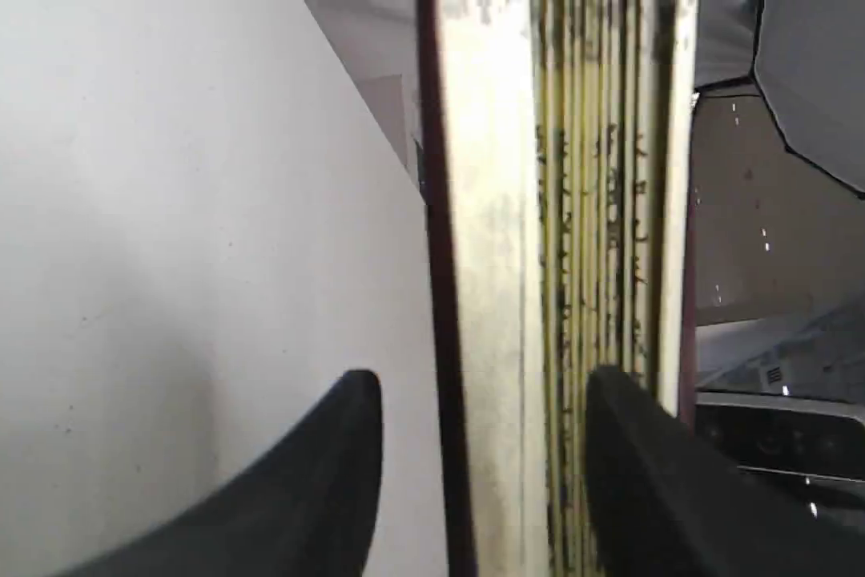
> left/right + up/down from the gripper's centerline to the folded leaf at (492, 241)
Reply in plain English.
Move 1 millimetre to the right and 33 millimetres up to align with the folded leaf at (492, 241).
